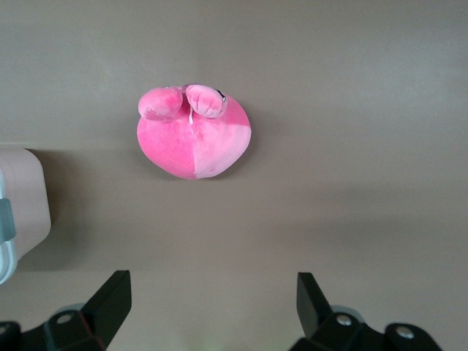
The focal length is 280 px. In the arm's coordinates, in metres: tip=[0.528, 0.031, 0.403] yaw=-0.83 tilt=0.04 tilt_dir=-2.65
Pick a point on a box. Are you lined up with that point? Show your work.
Box: at (8, 234)
Where the gripper would land: (230, 175)
Gap right in the picture ~ -0.336 m
Gap up in the picture ~ -0.064 m
Picture right, in the arm's axes = (cos(yaw), sin(yaw)) = (cos(-0.83), sin(-0.83)) = (0.675, -0.738)
Picture up, in the arm's axes = (-sin(yaw), cos(yaw)) = (0.738, 0.675)
Move = gap right * picture right + gap up * picture up = -0.336 * (0.675, -0.738) + (-0.064) * (0.738, 0.675) = (-0.274, 0.205) m
Target = tip + move = (0.528, 0.031) + (-0.274, 0.205) = (0.254, 0.236) m
Distance to move = sqrt((-0.274)**2 + 0.205**2) = 0.342 m
Lined up (within 0.02 m)? 0.342 >= 0.02, so no
